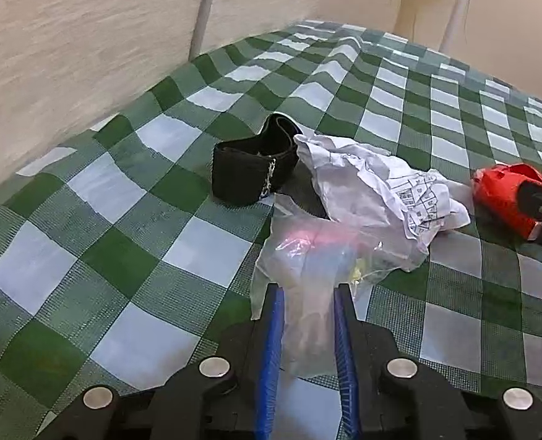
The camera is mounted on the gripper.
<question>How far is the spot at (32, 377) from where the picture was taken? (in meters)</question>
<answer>Around 0.107 m.</answer>
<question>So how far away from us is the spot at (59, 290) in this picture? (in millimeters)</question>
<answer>Around 132 mm.</answer>
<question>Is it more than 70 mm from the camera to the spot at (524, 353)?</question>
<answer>Yes.</answer>
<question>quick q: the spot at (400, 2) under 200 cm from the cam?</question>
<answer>Yes.</answer>
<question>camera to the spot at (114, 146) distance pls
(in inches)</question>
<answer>Around 7.3 in.</answer>
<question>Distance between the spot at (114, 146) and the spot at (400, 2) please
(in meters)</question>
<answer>Around 1.372 m.</answer>
